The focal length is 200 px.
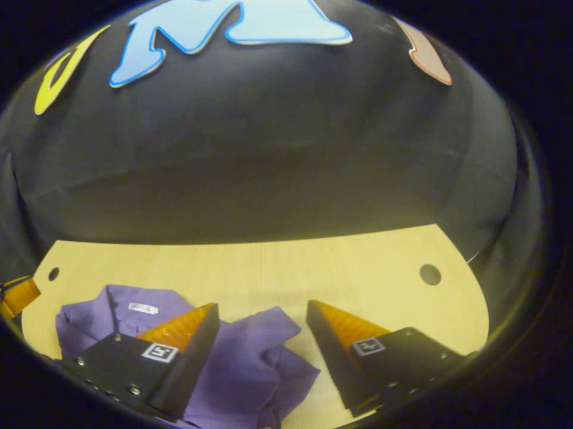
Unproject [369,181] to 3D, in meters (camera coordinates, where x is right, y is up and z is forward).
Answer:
(0.123, 0.055, 0.260)

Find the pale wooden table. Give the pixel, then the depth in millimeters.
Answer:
(293, 268), 279 millimeters

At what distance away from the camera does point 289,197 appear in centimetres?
26.7

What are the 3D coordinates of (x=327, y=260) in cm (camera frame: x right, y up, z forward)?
(6.7, -8.2, 29.1)

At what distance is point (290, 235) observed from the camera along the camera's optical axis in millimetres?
314

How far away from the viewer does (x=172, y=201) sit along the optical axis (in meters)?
0.254

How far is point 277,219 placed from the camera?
0.290 m

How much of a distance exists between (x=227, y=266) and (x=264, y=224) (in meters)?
0.095

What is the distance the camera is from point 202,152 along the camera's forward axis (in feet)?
0.707

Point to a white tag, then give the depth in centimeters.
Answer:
[142, 308], 18.7 centimeters

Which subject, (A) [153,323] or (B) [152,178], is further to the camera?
(B) [152,178]

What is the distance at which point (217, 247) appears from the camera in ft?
1.023

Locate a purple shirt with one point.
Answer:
(245, 357)

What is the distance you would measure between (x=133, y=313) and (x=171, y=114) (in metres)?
0.326

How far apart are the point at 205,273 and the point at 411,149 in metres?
0.387

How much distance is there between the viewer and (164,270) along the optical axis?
10.27 inches

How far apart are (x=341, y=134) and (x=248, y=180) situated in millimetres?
140

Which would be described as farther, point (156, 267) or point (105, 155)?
point (156, 267)

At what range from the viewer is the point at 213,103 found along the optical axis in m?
0.178
